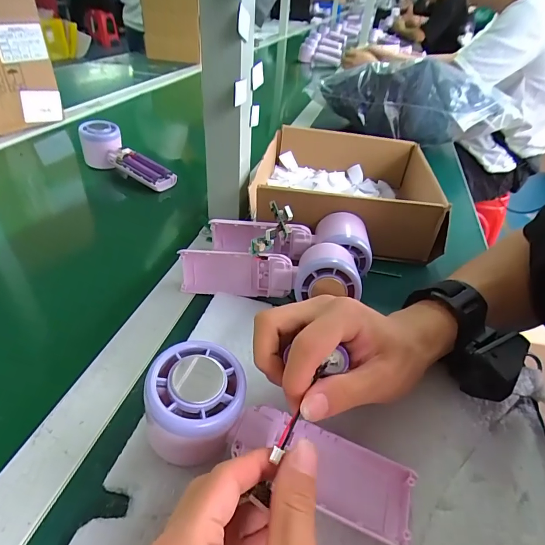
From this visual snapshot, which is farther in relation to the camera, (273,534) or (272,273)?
(272,273)

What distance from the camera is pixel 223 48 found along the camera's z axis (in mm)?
334

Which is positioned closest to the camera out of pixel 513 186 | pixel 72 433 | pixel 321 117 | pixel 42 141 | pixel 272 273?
pixel 72 433

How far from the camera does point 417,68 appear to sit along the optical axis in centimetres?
66.3

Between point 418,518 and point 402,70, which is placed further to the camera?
point 402,70

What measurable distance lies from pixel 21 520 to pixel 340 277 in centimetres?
25.8

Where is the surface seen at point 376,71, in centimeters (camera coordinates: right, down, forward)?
(20.1, -39.0, 71.6)

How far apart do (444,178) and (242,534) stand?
2.358 ft

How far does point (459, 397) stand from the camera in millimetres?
278

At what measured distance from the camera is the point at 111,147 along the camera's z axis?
0.539 meters

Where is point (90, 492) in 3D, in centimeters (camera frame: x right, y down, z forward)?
(-10.8, 13.1, 21.9)

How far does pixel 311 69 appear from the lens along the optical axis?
1.484 meters

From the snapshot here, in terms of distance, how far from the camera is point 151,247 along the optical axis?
1.356 m

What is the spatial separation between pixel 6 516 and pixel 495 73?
132.1 centimetres

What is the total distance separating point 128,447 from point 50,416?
0.068m

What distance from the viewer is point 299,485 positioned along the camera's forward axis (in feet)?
0.533

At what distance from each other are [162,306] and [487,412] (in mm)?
277

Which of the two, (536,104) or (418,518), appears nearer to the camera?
(418,518)

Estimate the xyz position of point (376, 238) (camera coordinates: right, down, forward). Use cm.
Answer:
(11.3, -3.7, 40.2)

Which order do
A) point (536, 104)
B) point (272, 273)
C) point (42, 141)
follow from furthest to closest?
point (536, 104) → point (42, 141) → point (272, 273)

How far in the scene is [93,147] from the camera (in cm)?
54.1

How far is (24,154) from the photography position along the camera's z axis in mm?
655

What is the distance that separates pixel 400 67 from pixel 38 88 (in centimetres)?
64.6
